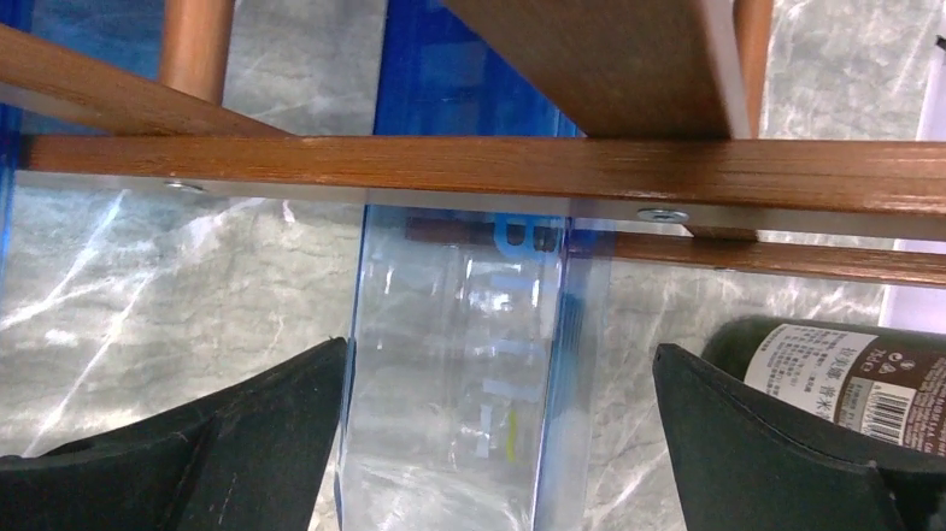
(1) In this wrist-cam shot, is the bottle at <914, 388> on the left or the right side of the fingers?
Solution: right
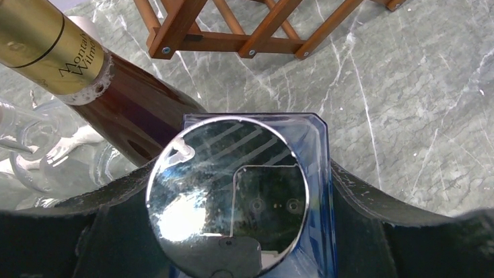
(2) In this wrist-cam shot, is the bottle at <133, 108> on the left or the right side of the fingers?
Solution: left
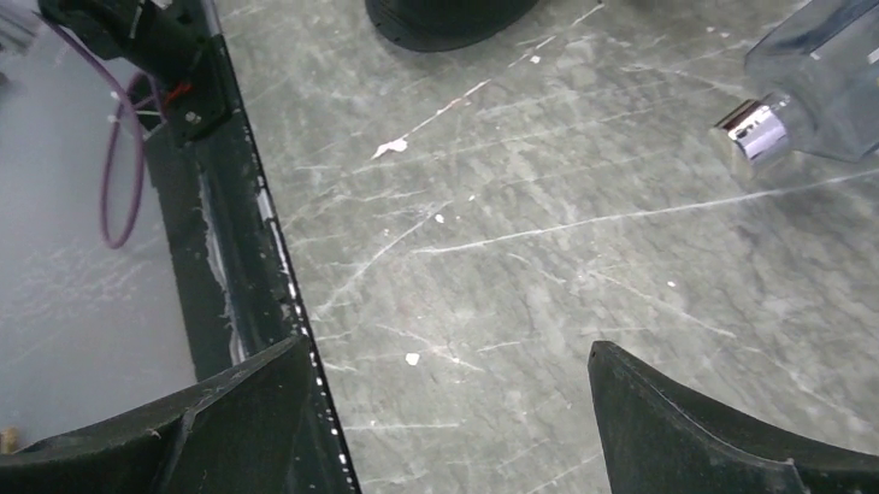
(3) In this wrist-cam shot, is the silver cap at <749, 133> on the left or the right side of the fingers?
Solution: right
